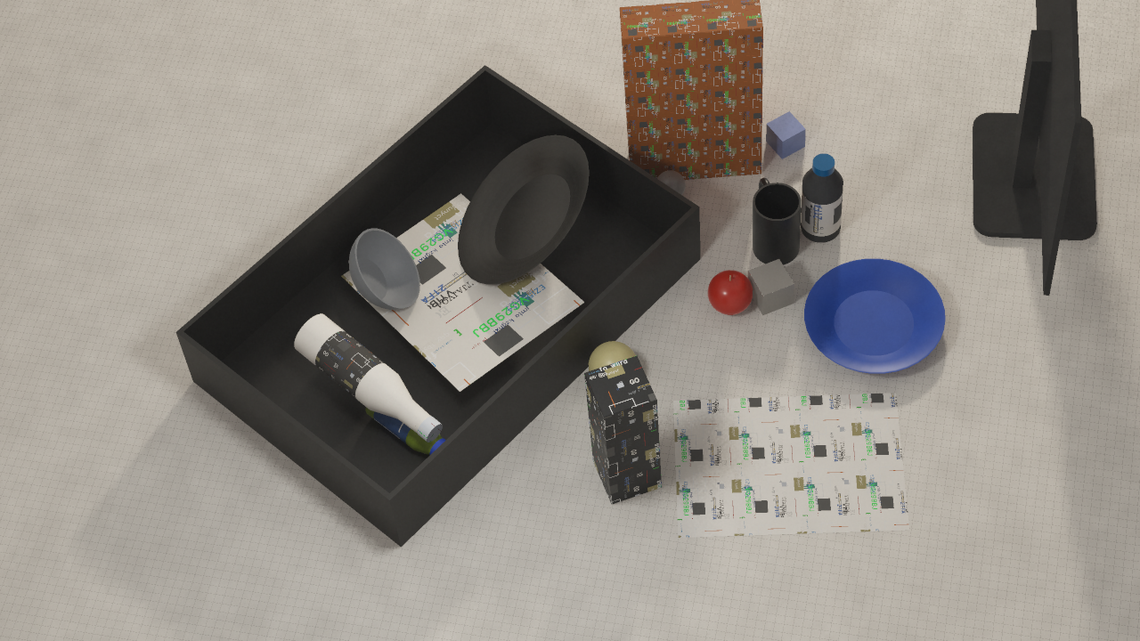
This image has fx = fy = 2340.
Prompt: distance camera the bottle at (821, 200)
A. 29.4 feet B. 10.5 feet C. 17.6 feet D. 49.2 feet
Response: B. 10.5 feet

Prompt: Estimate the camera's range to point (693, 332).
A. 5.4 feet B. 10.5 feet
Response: B. 10.5 feet

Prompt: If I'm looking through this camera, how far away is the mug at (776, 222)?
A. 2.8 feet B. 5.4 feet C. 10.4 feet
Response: C. 10.4 feet

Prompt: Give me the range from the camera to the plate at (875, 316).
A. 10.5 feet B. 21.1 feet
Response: A. 10.5 feet

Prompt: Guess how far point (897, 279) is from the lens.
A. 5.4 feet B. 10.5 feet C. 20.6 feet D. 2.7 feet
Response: B. 10.5 feet

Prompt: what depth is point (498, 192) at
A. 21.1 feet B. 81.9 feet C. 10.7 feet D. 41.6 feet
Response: C. 10.7 feet

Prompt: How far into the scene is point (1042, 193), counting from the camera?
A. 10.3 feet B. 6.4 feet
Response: A. 10.3 feet

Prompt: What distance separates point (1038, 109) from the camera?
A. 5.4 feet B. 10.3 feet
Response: B. 10.3 feet

